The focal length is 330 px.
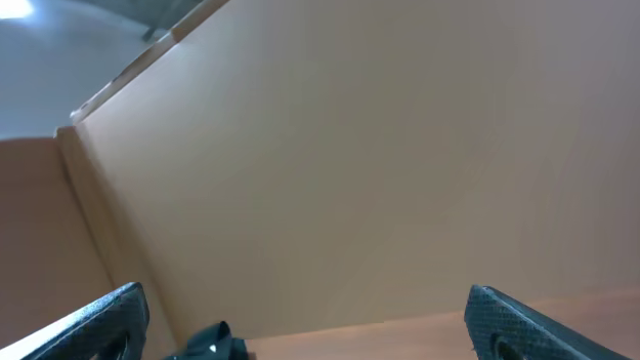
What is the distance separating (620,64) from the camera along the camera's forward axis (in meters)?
0.449

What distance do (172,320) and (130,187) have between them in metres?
0.430

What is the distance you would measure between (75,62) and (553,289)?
324.4cm

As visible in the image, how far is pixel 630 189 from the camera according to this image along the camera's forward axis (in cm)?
47.5

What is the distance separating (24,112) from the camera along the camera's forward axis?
218.1cm

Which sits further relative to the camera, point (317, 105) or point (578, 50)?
point (317, 105)

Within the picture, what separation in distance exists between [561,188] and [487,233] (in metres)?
0.130

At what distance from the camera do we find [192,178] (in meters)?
0.867

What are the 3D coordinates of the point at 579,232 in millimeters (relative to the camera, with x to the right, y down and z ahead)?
(399, 80, 513)

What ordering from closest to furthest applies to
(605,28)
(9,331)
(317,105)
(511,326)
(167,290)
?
(511,326) → (605,28) → (317,105) → (9,331) → (167,290)

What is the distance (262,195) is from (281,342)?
36.0 centimetres

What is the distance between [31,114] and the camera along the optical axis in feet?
7.237

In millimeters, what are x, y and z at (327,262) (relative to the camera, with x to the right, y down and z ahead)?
(15, 180, 730)

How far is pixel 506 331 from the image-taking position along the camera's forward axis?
0.079 meters

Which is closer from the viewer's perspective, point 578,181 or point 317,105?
point 578,181

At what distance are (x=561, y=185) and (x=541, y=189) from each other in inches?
1.07

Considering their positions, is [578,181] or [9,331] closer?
[578,181]

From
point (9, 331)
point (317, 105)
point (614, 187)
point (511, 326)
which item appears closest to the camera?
point (511, 326)

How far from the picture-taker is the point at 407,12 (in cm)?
55.1

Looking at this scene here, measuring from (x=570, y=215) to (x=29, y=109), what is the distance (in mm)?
2961

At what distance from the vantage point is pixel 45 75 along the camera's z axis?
2.350 metres

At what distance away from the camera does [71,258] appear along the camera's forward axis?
2.973ft

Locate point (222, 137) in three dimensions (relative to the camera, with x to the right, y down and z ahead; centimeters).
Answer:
(-23.3, -10.1, 79.2)
